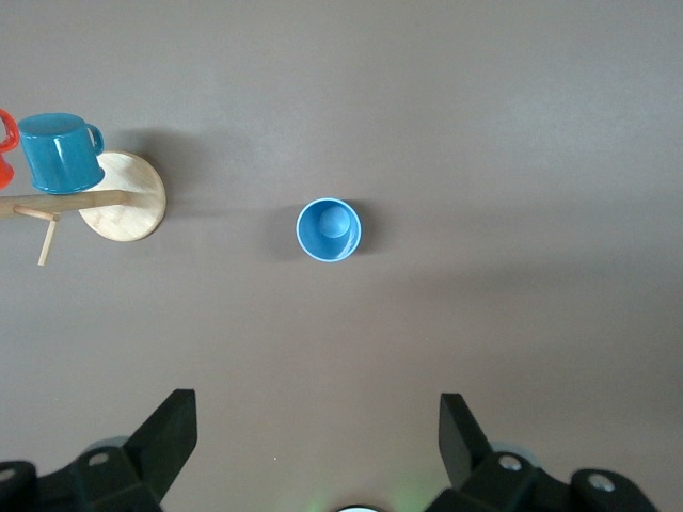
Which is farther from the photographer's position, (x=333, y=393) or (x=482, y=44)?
(x=333, y=393)

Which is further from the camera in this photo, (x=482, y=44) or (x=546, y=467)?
(x=546, y=467)

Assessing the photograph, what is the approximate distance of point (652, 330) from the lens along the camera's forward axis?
0.627 metres

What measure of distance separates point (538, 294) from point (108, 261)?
0.655 metres

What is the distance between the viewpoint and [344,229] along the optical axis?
60.0 centimetres

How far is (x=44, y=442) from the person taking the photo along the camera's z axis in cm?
69.7

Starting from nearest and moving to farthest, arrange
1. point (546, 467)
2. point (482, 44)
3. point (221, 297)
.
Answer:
point (482, 44) → point (221, 297) → point (546, 467)

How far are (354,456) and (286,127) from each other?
0.533 metres

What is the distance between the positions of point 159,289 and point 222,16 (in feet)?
1.315

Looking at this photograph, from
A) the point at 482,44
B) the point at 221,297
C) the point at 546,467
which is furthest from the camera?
the point at 546,467

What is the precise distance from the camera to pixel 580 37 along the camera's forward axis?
54.5 cm

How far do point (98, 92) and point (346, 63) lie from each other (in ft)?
1.147

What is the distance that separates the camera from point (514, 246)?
1.989 ft

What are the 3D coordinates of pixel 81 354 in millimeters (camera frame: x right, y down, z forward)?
(-425, 152, 662)

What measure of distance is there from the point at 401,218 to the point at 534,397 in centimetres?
36.0

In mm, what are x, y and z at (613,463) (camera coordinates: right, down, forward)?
(443, 335, 677)

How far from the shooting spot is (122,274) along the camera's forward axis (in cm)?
63.2

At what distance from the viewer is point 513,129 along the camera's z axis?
57.2cm

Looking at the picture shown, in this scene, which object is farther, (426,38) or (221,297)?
(221,297)

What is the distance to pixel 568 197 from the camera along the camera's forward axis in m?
0.589

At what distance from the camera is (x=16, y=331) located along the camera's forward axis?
25.85 inches

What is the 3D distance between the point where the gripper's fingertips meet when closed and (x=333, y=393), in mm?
521

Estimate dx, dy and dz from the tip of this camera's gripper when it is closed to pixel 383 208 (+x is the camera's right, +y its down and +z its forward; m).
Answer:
(0.066, -0.138, 0.435)

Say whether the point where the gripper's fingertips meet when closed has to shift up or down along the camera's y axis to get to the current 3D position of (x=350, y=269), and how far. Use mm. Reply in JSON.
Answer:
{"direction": "up", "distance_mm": 49}

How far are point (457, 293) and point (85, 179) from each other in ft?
1.679

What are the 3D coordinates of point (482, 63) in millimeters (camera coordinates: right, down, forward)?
(186, -266, 555)

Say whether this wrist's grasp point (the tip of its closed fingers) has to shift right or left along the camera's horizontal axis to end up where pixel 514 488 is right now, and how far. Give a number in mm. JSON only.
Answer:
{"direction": "right", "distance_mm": 51}
